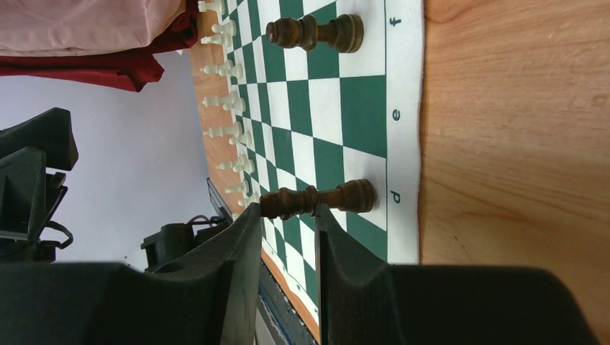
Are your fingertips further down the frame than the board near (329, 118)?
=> Yes.
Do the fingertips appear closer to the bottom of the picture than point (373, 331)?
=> No.
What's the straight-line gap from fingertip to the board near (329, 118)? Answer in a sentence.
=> That's about 6.4 cm.
